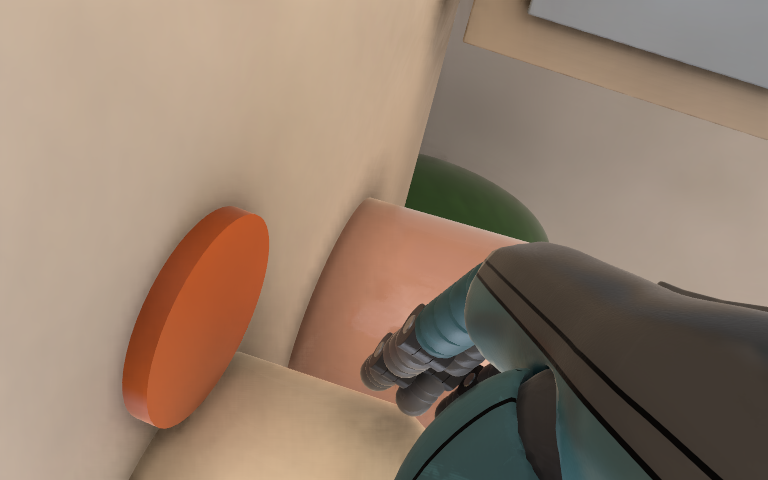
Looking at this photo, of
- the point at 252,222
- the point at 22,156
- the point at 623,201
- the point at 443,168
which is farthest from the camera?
the point at 623,201

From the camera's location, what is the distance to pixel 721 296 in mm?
1045

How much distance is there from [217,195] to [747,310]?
5.75 inches

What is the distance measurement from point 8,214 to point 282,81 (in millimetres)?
113

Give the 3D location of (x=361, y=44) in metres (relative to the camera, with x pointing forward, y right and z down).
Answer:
(0.272, -0.011, -0.093)

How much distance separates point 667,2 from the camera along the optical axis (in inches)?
14.45

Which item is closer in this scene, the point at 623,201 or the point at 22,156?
the point at 22,156

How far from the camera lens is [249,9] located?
0.16 metres

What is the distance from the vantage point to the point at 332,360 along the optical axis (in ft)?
1.20

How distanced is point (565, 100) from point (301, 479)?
0.84 m

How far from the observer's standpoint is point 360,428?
21.5cm

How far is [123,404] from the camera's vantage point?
0.17 metres

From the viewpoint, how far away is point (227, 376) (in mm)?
225

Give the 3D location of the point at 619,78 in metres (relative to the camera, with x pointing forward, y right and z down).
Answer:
(0.421, 0.174, -0.119)

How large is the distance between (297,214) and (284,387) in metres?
0.08

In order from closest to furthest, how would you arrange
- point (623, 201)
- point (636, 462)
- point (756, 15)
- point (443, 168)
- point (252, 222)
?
point (636, 462)
point (252, 222)
point (756, 15)
point (443, 168)
point (623, 201)

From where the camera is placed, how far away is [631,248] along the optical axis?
1.04m

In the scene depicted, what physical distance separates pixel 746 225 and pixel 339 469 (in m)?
0.97

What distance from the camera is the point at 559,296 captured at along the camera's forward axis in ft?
0.32

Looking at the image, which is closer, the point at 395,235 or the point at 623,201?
the point at 395,235

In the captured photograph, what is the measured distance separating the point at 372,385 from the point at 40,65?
14.9cm

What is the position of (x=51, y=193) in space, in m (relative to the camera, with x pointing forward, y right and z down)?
(0.108, -0.063, -0.009)

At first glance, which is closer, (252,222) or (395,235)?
(252,222)
